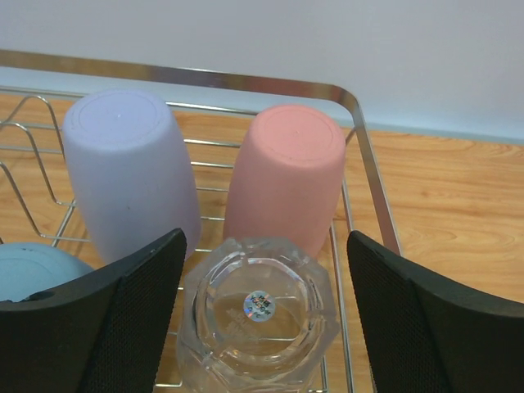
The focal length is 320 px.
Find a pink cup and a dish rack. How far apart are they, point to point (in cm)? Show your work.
Pink cup: pixel (288, 172), depth: about 15.9 cm
Dish rack: pixel (35, 61), depth: about 22.6 cm
Difference in the image plane: about 19.6 cm
Depth difference = 22.6 - 15.9 = 6.7 cm
Straight-line distance = sqrt(difference in the image plane^2 + depth difference^2) = sqrt(19.6^2 + 6.7^2) = 20.7 cm
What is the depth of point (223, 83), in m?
0.238
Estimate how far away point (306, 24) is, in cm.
32.8
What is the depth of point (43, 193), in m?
0.283
